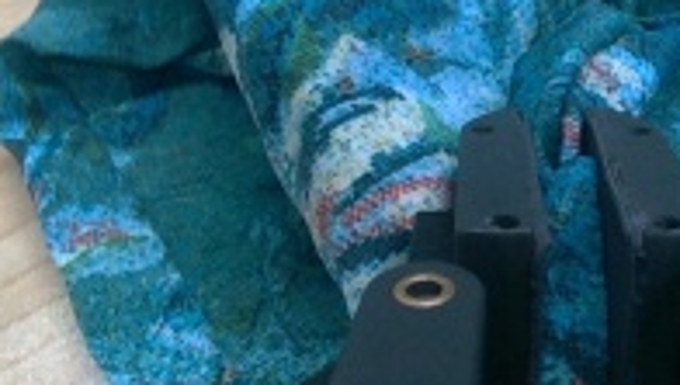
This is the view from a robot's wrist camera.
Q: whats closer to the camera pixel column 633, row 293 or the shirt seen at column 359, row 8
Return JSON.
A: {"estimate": "pixel column 633, row 293"}
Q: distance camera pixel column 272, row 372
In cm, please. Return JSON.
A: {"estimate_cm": 9.5}
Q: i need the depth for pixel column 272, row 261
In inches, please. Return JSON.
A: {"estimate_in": 4.0}
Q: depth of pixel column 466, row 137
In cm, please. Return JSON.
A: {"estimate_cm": 9.5}
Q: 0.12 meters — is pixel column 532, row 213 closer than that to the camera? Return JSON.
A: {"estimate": true}
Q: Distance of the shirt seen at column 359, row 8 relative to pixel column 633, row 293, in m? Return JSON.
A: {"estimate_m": 0.052}
